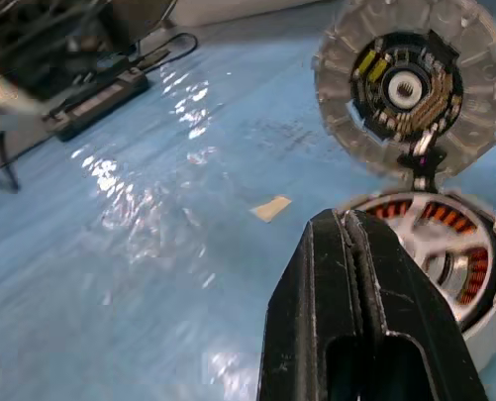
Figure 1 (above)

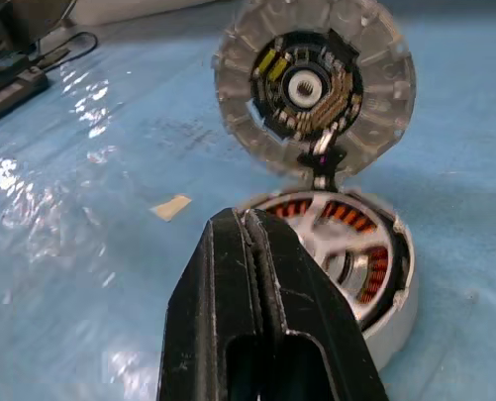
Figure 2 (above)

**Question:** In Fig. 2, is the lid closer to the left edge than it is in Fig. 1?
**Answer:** Yes

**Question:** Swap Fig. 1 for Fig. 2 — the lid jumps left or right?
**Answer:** Left

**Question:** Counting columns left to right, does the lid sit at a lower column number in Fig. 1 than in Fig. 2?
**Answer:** No

